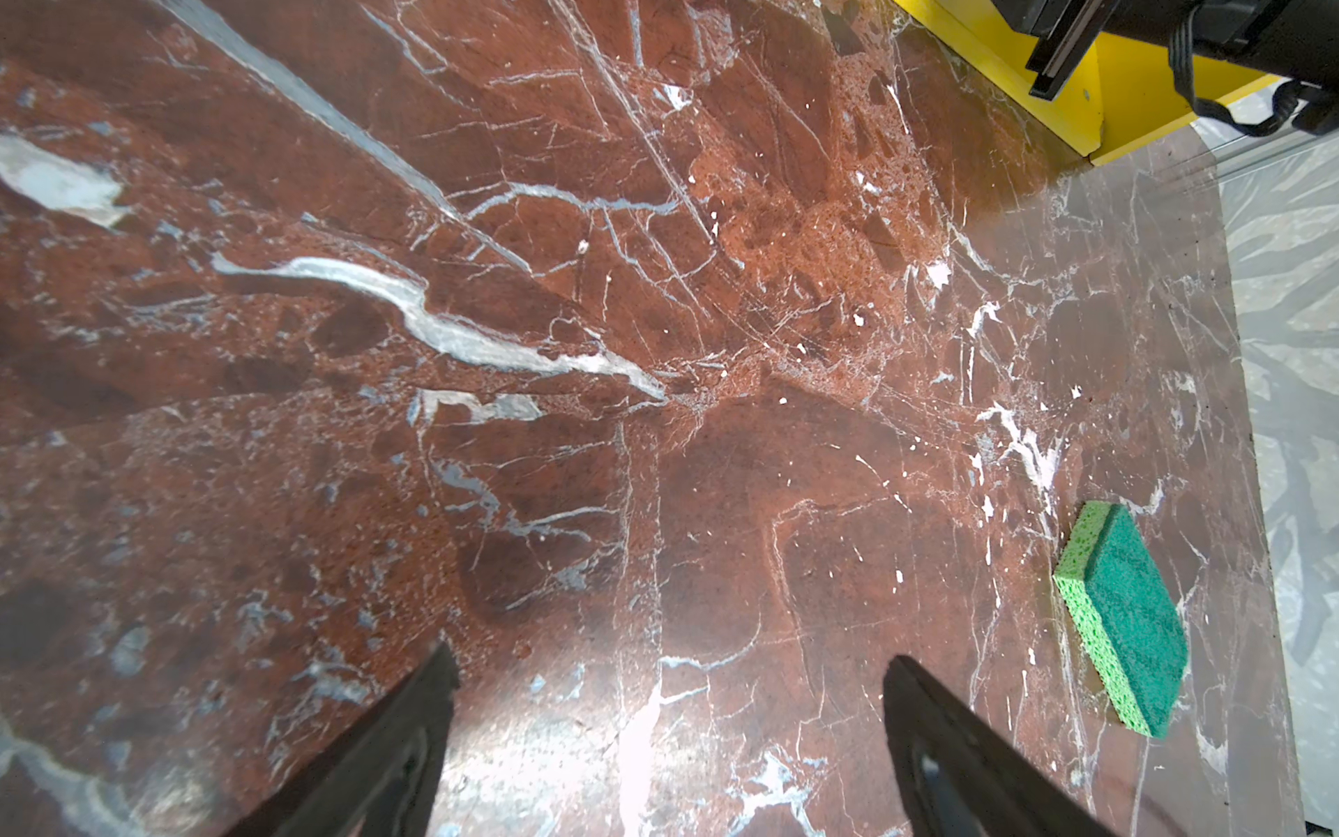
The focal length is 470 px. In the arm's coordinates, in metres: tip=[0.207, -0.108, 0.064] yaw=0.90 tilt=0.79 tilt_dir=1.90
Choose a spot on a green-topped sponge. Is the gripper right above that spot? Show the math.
Green-topped sponge: pixel (1109, 579)
Where the gripper would land: (569, 624)
Error right in the image ≈ 0.317 m
Error up in the image ≈ -0.007 m, after correcting for the viewing angle (in raw pixels, the point is above the landing spot)
Image right, in the arm's axes = (cos(yaw), sin(yaw)) = (cos(0.90), sin(0.90)) = (0.622, 0.783)
Image up, in the arm's axes = (-sin(yaw), cos(yaw)) = (-0.783, 0.622)
Move = error right * image right + error up * image up = 0.317 * (0.622, 0.783) + (-0.007) * (-0.783, 0.622) = (0.203, 0.244) m
Target = tip + move = (0.207, -0.108) + (0.203, 0.244) = (0.410, 0.136) m
Length of the move = sqrt(0.203^2 + 0.244^2) = 0.317 m
Lined up (within 0.02 m)? 0.317 >= 0.02, so no
